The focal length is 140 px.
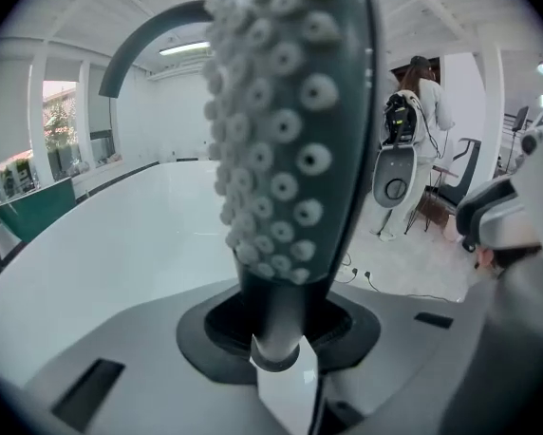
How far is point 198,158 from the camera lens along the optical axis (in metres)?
3.185

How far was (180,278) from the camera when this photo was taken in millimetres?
616

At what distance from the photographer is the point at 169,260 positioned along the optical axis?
675mm

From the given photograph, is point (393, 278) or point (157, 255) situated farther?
point (393, 278)

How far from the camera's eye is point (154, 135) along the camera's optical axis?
3023 mm

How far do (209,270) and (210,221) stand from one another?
0.320m

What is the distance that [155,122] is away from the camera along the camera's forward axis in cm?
287.6

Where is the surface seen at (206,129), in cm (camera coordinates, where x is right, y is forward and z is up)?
(-177.1, 326.7, 234.6)

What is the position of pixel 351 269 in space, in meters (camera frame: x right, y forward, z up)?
(0.538, 0.867, -0.357)

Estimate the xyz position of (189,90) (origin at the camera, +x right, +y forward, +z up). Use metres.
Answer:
(-2.189, 2.638, 3.283)

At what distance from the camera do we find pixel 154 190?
2.266ft

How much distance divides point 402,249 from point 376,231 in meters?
0.306

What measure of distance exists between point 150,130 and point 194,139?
4.340 ft

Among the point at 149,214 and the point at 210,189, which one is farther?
the point at 210,189

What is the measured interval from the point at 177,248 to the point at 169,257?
8.1 cm

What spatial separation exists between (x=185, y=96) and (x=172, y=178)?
3.847 metres

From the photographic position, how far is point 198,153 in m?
3.143

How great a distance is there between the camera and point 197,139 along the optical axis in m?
3.375

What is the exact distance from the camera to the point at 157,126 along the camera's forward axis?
2.958 metres

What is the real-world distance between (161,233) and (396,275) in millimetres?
1566
